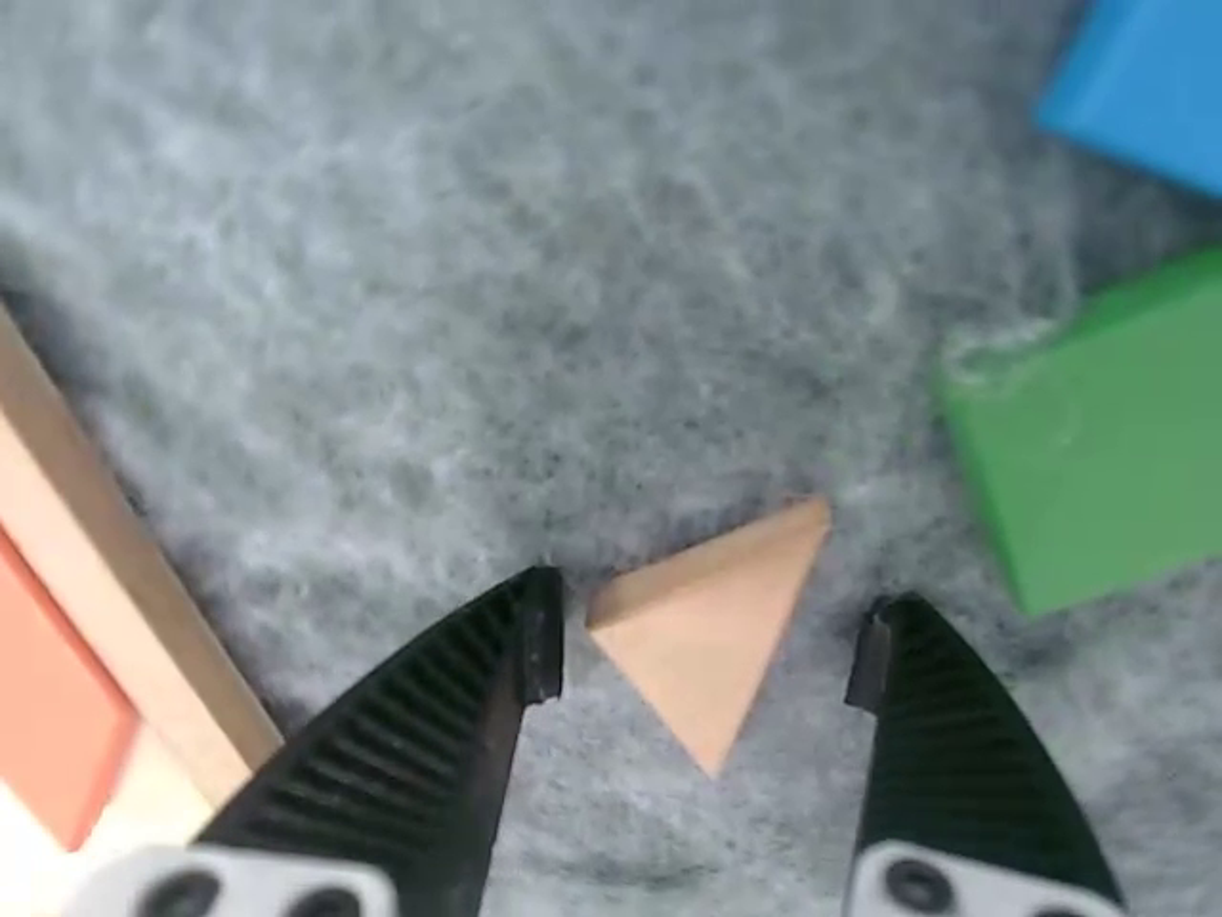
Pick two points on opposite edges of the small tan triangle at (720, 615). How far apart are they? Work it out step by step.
Physical size ~ 2.1 cm
Edge pixels: (628, 573), (777, 642)
Apparent size = sqrt((777 - 628)**2 + (642 - 573)**2) = 164 px
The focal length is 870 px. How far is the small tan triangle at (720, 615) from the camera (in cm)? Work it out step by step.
Distance from the camera = focal length * physical size / apparent size = 870 * 2.1 / 164 = 11.1 cm
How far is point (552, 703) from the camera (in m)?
0.13
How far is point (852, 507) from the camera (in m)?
0.11
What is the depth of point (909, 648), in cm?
10.3
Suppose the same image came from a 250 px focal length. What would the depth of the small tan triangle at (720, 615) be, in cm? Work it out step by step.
Distance from the camera = focal length * physical size / apparent size = 250 * 2.1 / 164 = 3.2 cm
